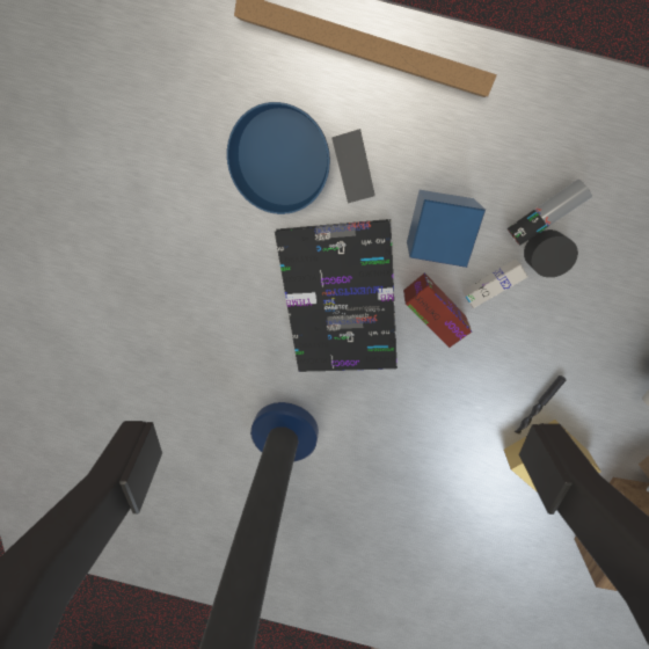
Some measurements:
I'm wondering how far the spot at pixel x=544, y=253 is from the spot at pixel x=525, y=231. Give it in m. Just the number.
0.028
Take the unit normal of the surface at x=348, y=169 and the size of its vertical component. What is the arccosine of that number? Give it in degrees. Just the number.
0
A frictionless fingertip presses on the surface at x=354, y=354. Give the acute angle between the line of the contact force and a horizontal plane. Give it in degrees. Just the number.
90
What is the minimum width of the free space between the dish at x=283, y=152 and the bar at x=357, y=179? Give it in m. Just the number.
0.005
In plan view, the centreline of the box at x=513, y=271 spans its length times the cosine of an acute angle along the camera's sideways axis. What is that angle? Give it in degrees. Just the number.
38
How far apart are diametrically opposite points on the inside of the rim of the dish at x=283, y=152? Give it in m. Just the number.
0.092
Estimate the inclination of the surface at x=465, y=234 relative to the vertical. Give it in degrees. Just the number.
90
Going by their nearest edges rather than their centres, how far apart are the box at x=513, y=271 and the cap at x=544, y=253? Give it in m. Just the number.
0.007
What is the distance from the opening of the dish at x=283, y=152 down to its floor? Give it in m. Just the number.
0.021
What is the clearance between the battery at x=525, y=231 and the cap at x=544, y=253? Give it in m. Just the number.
0.004
